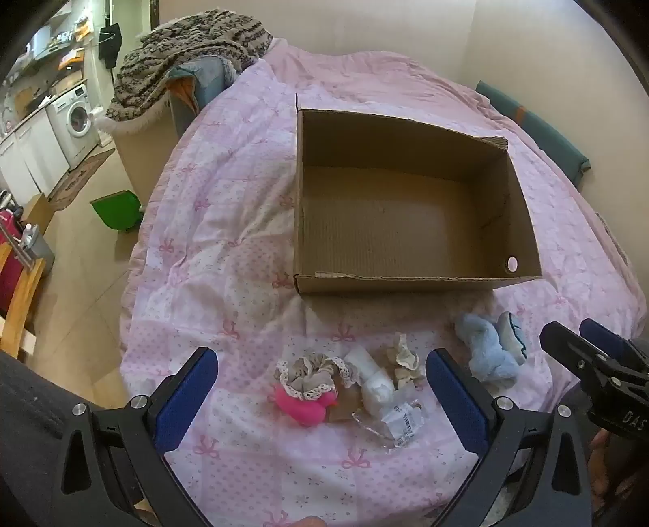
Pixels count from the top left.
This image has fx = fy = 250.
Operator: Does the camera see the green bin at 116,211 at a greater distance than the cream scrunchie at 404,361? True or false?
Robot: True.
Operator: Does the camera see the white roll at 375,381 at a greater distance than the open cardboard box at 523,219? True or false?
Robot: False.
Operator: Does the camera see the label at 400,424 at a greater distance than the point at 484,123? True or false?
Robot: False.
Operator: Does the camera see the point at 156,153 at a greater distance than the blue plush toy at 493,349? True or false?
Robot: True.
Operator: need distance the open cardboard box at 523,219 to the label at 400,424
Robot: 27.8 cm.
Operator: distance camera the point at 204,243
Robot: 29.9 cm.
